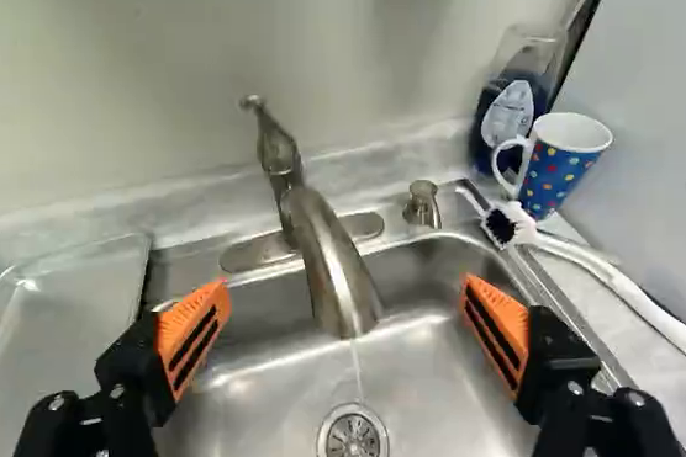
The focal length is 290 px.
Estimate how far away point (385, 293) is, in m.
0.527
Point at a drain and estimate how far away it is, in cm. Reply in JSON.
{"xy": [354, 446], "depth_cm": 46.8}
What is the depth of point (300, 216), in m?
0.235
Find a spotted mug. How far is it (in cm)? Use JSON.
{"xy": [559, 174], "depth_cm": 38.3}
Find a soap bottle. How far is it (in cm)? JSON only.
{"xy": [508, 106], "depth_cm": 41.5}
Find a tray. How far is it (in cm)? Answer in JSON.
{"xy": [58, 325], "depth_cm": 39.7}
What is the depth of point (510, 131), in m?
0.434
